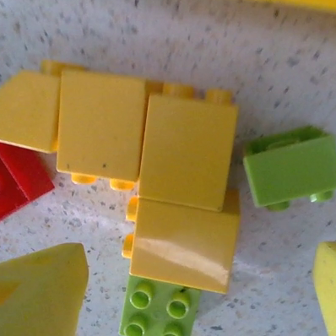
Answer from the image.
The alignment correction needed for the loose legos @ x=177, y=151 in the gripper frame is 8 millimetres left and 16 millimetres up.
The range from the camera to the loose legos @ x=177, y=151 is 117 millimetres.
